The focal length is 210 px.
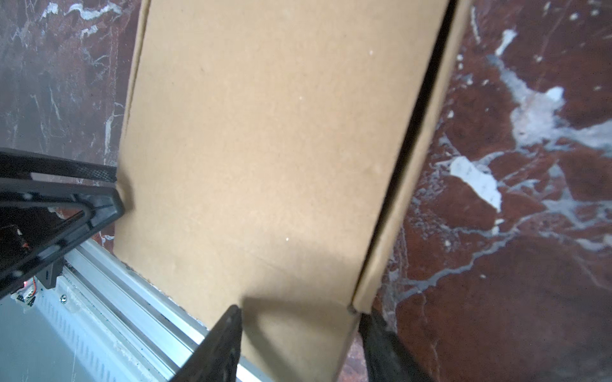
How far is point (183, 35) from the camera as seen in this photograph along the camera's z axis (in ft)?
0.35

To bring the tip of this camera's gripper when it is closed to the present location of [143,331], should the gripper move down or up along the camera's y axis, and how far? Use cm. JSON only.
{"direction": "down", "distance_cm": 7.3}

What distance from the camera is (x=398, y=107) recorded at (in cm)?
6.7

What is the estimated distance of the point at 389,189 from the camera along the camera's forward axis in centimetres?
7.1

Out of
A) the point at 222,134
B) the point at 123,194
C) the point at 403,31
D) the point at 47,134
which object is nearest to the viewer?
the point at 403,31

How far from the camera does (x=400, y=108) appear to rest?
0.07 metres

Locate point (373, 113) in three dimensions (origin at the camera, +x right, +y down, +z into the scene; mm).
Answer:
(25, -24, 71)

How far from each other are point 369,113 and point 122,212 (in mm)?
136

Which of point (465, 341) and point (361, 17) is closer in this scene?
point (361, 17)

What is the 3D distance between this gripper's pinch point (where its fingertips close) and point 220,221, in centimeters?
5.1

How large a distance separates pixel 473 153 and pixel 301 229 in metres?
0.09

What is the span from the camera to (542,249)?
9.1 cm

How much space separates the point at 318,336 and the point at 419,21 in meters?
0.10

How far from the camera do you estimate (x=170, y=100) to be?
11.1 centimetres

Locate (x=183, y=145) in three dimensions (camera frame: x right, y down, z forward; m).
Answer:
(-0.057, -0.022, 0.108)

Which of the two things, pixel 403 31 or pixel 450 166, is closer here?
pixel 403 31

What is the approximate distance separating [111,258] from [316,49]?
0.28 meters

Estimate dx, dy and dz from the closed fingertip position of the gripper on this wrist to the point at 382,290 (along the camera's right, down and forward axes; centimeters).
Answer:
(4.7, -0.1, 2.3)

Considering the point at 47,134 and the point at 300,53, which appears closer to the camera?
the point at 300,53

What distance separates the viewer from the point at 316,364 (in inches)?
3.14

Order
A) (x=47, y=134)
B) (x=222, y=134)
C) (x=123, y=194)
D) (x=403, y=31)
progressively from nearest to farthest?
(x=403, y=31) < (x=222, y=134) < (x=123, y=194) < (x=47, y=134)

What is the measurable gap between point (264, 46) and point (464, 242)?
12.2 cm

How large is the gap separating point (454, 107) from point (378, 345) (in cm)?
10.4

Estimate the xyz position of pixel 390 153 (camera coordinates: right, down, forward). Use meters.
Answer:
(0.029, -0.012, 0.068)

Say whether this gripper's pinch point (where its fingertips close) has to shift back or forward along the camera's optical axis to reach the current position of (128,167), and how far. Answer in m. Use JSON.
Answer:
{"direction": "forward", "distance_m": 0.033}

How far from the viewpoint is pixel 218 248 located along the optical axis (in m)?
0.10

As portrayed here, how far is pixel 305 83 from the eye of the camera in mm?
80
